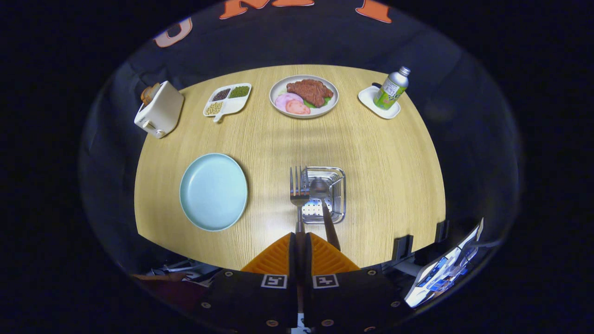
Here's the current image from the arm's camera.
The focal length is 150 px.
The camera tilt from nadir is 17°.
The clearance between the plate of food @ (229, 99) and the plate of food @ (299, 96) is 0.071 metres.
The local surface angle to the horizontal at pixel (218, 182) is 3°.
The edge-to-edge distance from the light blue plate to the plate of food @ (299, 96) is 0.193 metres.
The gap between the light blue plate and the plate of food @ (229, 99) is 0.114 metres.
